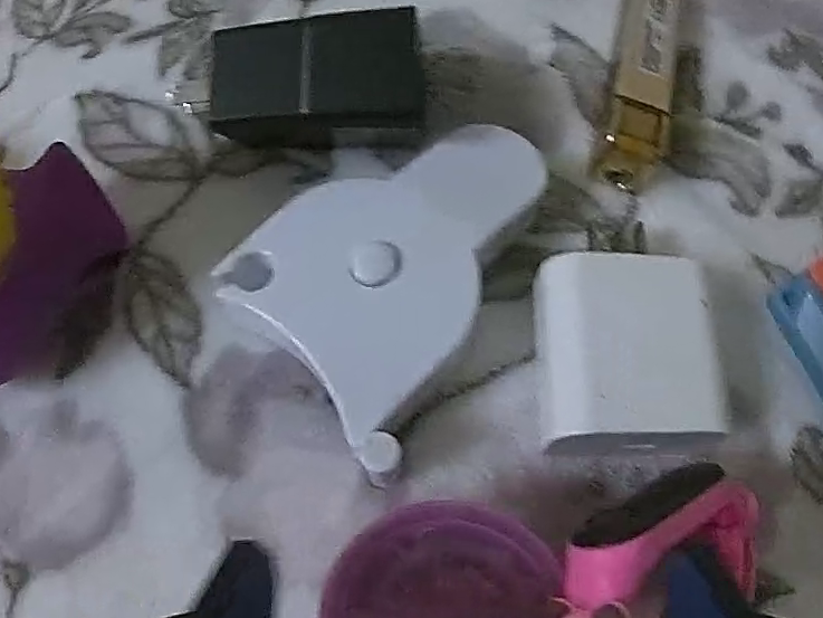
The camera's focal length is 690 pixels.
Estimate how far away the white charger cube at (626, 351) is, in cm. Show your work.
True span ≈ 3.9 cm
Opposite edges: (539, 356), (716, 347)
Apparent span = sqrt((716 - 539)^2 + (356 - 347)^2) = 177 px
Depth = focal length * true span / apparent span = 690 * 3.9 / 177 = 15.2 cm
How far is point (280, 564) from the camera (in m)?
0.15
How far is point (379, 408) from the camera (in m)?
0.14
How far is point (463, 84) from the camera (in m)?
0.19
